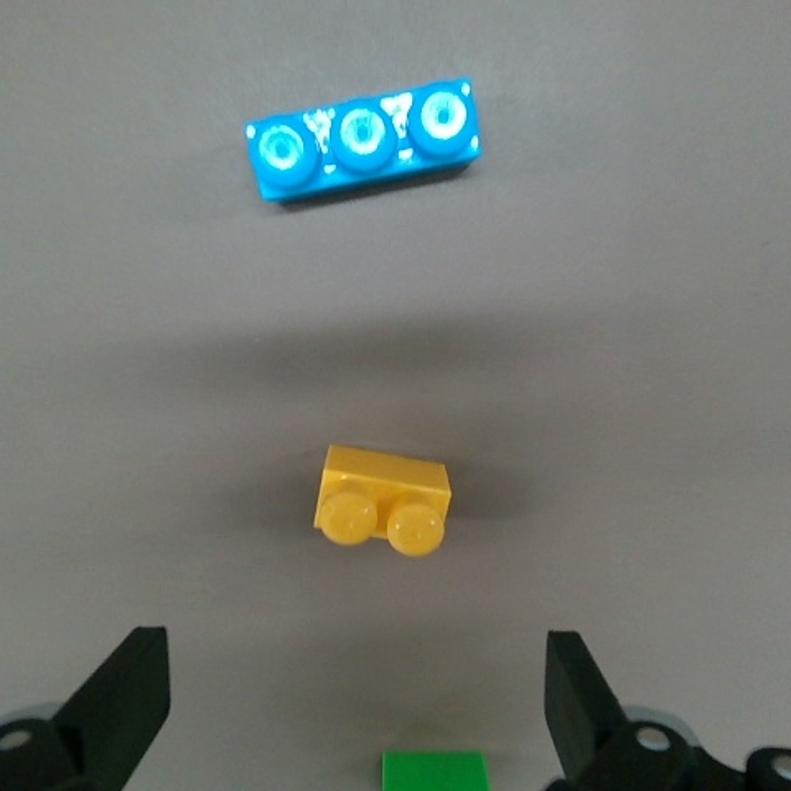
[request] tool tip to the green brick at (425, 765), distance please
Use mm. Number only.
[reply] 272
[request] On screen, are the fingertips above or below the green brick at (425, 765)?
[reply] Above
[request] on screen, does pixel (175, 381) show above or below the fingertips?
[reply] Above
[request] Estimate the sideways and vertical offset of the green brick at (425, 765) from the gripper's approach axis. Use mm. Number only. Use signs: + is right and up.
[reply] (25, -176)
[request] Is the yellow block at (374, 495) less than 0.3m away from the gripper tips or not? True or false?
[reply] True
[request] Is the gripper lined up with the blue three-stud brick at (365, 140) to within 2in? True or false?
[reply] False
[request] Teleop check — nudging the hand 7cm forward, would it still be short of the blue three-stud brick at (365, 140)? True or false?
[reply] True
